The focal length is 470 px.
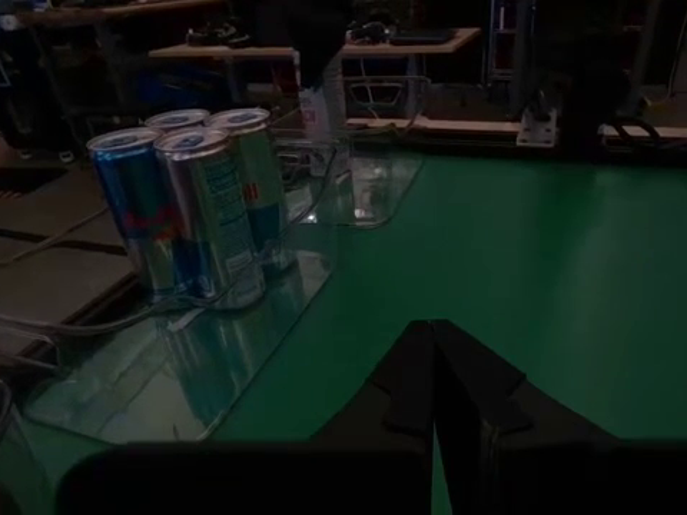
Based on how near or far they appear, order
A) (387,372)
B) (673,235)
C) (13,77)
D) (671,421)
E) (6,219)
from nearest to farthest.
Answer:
(387,372) → (671,421) → (673,235) → (6,219) → (13,77)

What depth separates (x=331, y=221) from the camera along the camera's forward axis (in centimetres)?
50.5

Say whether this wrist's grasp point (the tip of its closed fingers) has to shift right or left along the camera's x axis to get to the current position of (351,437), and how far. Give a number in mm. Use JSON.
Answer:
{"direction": "left", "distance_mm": 18}

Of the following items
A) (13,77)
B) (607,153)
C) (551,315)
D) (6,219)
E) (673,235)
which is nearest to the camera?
(551,315)

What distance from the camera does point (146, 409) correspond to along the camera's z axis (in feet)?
1.011

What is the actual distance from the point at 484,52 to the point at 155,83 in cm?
218.2

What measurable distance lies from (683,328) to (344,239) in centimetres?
30.0

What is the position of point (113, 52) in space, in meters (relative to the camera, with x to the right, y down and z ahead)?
(-1.419, -1.276, 2.996)

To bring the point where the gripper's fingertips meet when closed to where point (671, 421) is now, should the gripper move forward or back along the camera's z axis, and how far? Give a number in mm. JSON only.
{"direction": "forward", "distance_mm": 142}

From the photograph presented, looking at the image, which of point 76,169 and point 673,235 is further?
point 76,169

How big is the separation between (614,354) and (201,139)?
0.323 meters

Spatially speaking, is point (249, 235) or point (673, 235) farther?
point (673, 235)

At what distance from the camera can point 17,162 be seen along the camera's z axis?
3.469m

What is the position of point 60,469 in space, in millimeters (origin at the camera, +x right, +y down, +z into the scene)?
(-162, 122, 277)

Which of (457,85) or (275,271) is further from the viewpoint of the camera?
(457,85)

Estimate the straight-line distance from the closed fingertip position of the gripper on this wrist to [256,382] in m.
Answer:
0.233

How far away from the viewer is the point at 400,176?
23.58 inches

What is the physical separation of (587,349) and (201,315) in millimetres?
295

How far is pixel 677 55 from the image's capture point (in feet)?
10.740

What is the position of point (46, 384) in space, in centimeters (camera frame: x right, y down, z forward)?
(-20.7, 8.9, 33.9)

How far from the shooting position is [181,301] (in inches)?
15.45

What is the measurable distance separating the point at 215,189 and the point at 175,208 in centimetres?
3.5

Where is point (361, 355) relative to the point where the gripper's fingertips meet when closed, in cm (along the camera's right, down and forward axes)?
(-0.6, 4.9, 21.9)

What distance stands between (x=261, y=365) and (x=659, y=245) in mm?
368

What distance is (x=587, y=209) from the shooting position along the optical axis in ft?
1.556

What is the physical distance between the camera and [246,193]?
1.229 feet

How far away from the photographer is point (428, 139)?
67.1 cm
